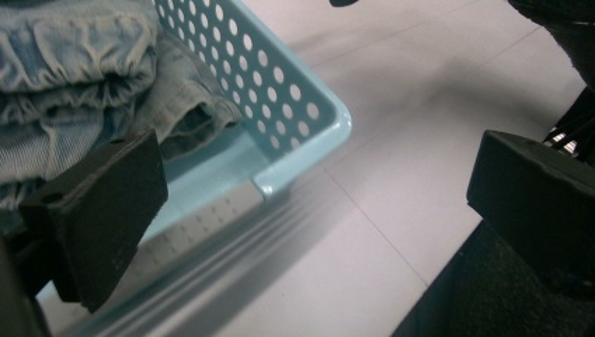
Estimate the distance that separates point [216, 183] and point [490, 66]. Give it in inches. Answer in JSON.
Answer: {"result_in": 14.6}
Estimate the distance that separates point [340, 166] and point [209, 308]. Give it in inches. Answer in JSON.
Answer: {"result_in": 5.2}
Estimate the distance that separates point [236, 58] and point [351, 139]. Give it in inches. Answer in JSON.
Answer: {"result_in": 4.4}
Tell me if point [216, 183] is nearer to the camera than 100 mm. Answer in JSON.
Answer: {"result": false}
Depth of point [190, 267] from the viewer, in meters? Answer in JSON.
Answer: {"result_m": 0.170}
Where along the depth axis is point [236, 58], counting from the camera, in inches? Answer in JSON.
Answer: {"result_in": 7.7}
